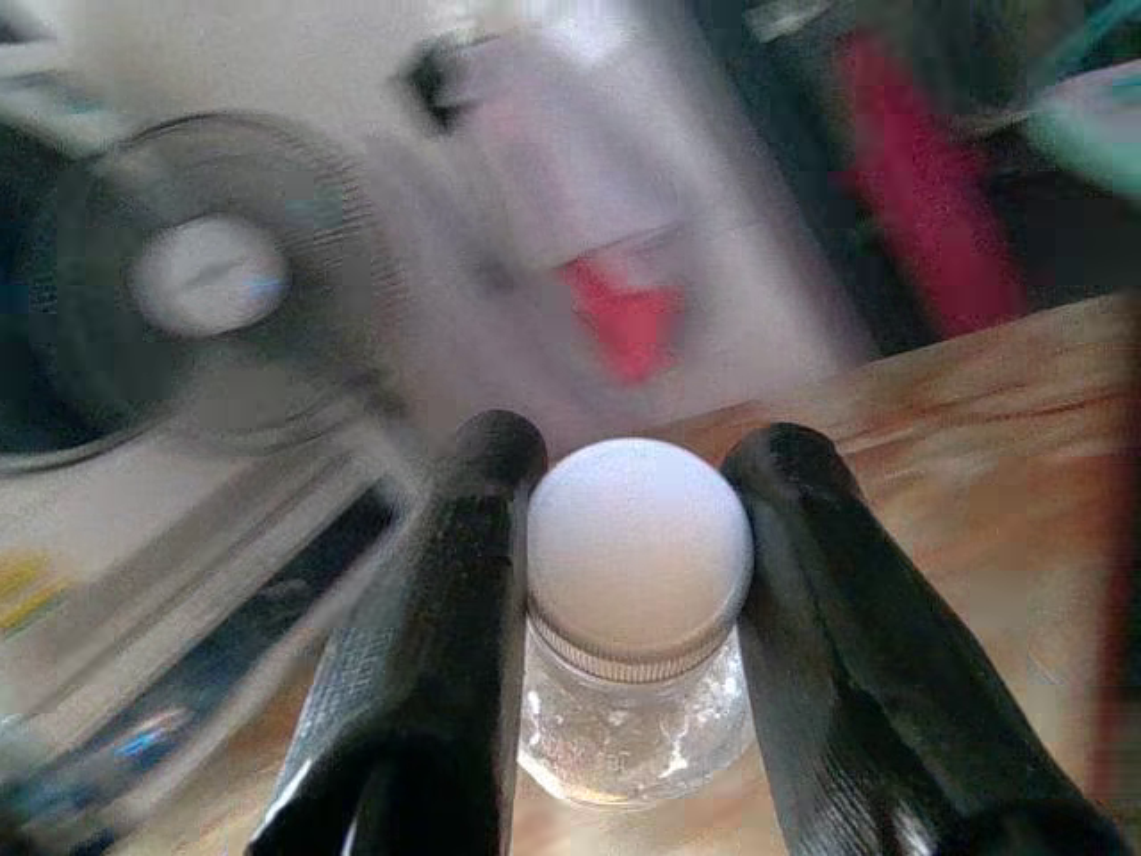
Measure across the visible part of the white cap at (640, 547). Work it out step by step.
Actual span ≈ 2.9 cm
Edge pixels: (640, 439), (640, 682)
Span in pixels = 682 − 439 = 243 px
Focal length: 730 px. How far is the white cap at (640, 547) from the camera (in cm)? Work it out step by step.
Distance = focal length × actual span / span in pixels = 730 × 2.9 / 243 = 8.7 cm
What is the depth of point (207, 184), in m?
0.773
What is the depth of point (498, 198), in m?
0.872
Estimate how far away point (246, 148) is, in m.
0.774
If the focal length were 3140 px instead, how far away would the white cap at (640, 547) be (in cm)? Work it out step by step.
Distance = focal length × actual span / span in pixels = 3140 × 2.9 / 243 = 37.5 cm
